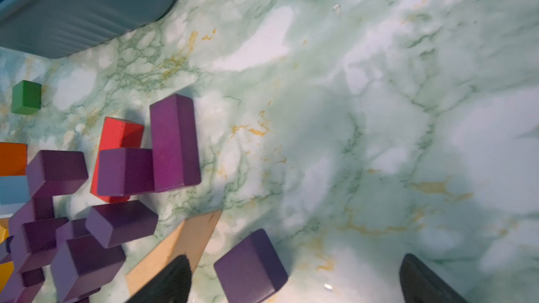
the cube seen at [251, 271] how wide
[centimeters] Digits only. -> 3.4
Depth reading at the cube seen at [251, 271]? [centimeters] Digits only. -> 11.1
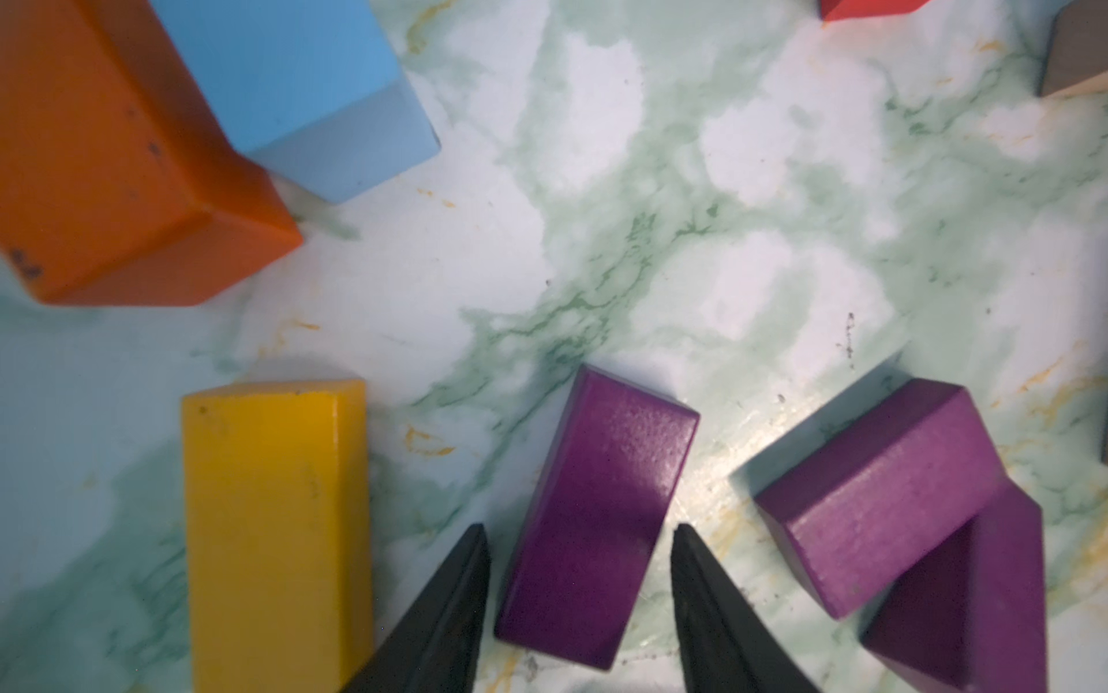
the brick bar seen at [600, 479] how wide
[centimeters] Digits only. -> 3.1
Depth reading at the brick bar seen at [600, 479]? [centimeters] Digits only. -> 8.9
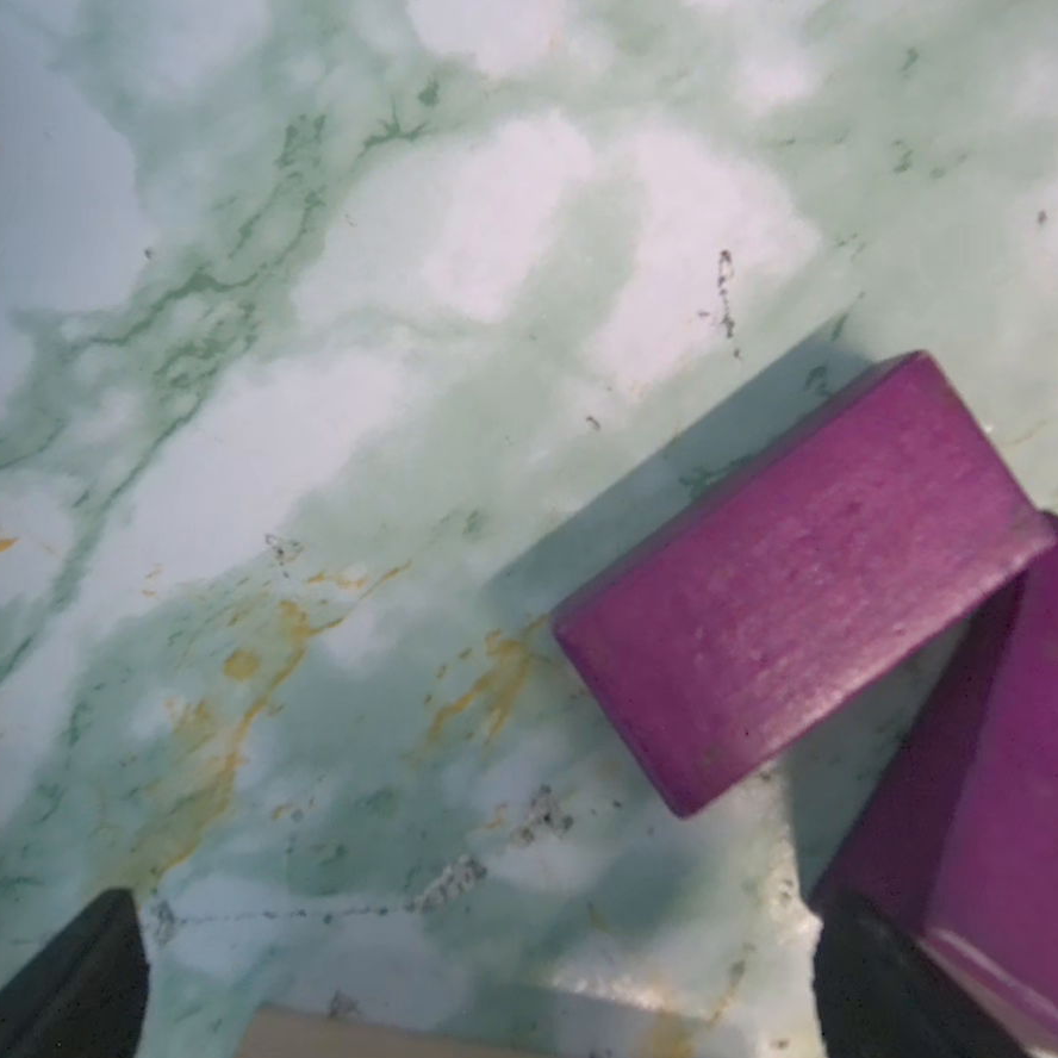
Depth reading at the purple brick seen at [1022, 784]? [centimeters] Digits only. -> 10.0
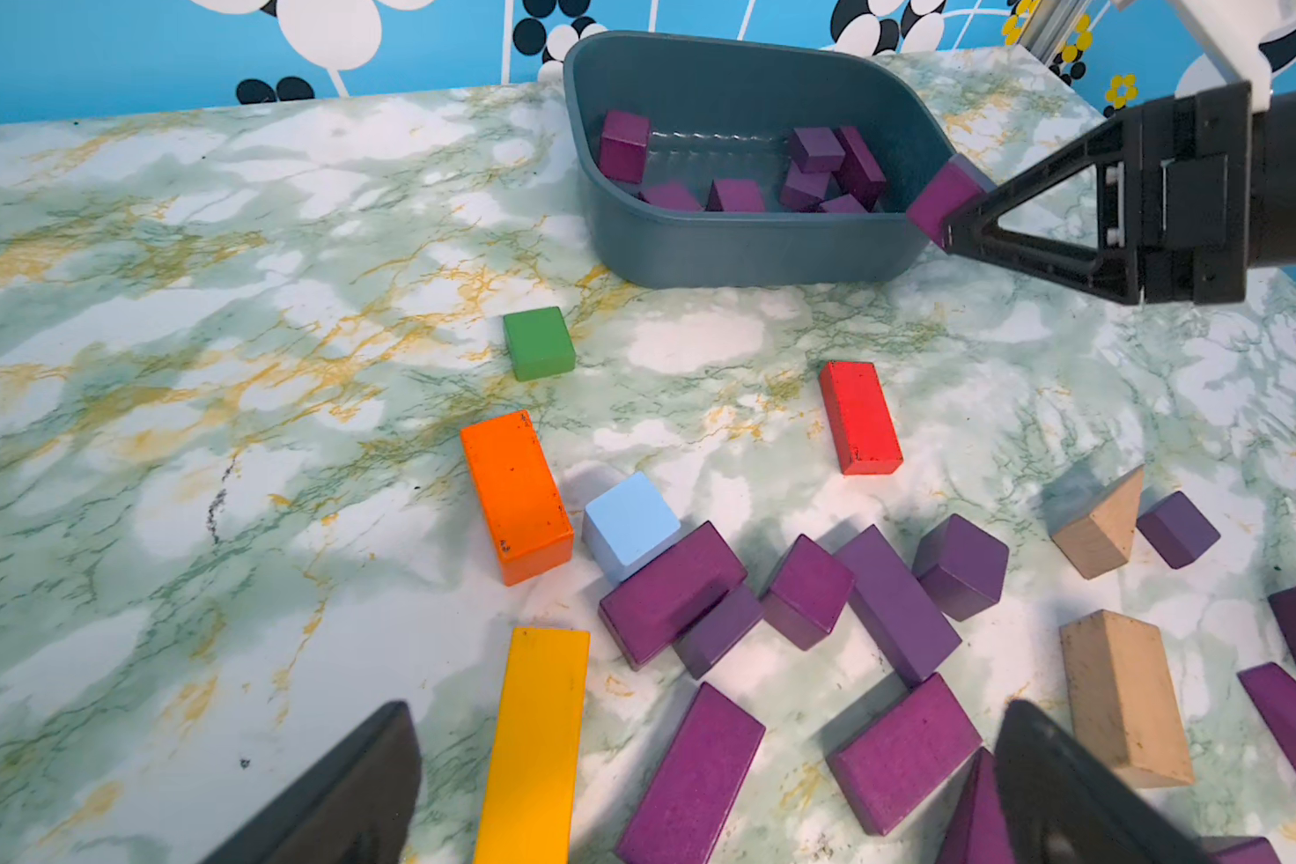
Depth reading at the light blue cube seen at [629, 523]? [centimeters] Digits only. -> 24.3
